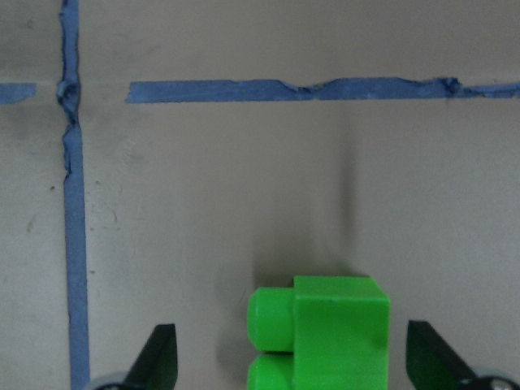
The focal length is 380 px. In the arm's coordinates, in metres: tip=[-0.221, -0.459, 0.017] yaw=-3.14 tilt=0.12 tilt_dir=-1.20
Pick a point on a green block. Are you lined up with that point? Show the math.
Green block: pixel (329, 320)
Spot straight below the gripper: (289, 331)
Gap right in the picture ≈ 0.016 m
Gap up in the picture ≈ 0.007 m
Picture right, in the arm's axes = (cos(yaw), sin(yaw)) = (cos(-3.14), sin(-3.14)) = (-1.000, -0.002)
Picture up, in the arm's axes = (-sin(yaw), cos(yaw)) = (0.002, -1.000)
Move = gap right × picture right + gap up × picture up = 0.016 × (-1.000, -0.002) + 0.007 × (0.002, -1.000) = (-0.016, -0.007) m
New position = tip + move = (-0.221, -0.459) + (-0.016, -0.007) = (-0.237, -0.466) m
Length of the move = √((-0.016)² + (-0.007)²) = 0.017 m
Lined up (within 0.02 m)? 0.017 < 0.02, so yes
